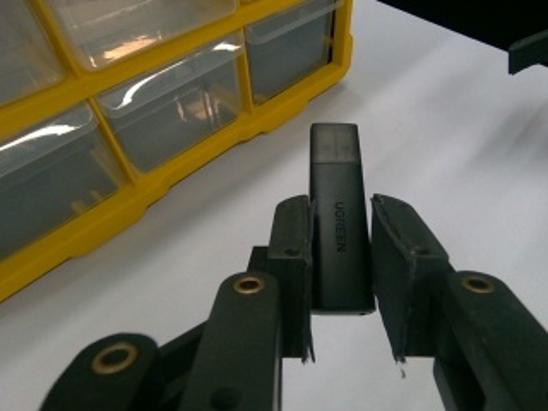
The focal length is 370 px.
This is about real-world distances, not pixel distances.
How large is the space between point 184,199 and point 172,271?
0.221ft

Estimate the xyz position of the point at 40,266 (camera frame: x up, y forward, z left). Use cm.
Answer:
(-4.2, 26.6, 15.9)

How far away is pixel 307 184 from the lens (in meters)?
0.324

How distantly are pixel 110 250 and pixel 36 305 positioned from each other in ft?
0.189

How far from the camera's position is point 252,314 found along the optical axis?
6.4 cm

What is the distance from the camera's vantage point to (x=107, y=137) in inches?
10.10

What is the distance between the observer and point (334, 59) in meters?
0.389

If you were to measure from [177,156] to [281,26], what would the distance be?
0.447 ft

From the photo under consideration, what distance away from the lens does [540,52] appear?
0.930ft

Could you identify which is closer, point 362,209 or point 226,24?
point 362,209

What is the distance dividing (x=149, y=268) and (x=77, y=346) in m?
0.066

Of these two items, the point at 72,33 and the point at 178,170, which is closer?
the point at 72,33

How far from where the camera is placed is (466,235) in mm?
284

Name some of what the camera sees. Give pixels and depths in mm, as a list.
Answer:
- black stick-shaped adapter (334, 161): 98 mm
- yellow organiser (151, 184): 300 mm

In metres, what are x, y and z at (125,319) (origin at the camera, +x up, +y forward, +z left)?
(-0.077, 0.257, 0.099)

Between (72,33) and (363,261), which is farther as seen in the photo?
(72,33)

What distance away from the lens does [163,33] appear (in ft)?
0.787

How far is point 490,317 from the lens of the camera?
59 mm
